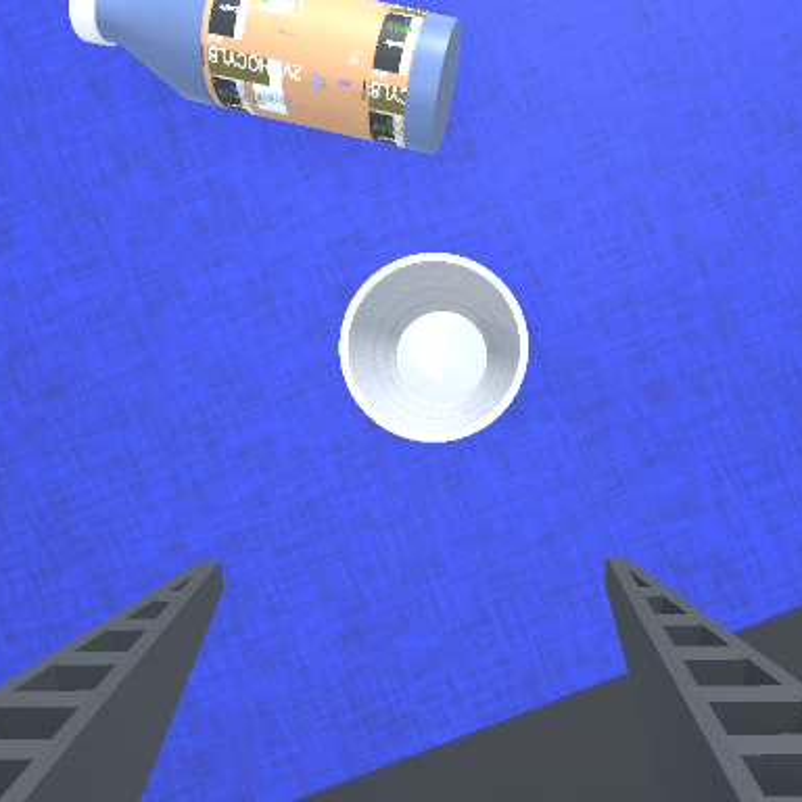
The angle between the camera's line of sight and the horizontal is 84 deg.
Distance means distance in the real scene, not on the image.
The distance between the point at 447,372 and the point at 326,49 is 18 centimetres.
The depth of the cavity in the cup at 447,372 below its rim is 8 centimetres.
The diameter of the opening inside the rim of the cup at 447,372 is 8 centimetres.
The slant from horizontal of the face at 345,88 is 40 deg.
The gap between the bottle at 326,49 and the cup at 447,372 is 7 centimetres.
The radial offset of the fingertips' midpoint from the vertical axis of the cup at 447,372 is 6 centimetres.
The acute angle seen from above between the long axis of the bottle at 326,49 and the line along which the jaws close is 14 deg.
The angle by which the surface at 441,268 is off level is 84 deg.
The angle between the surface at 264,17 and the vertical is 88 deg.
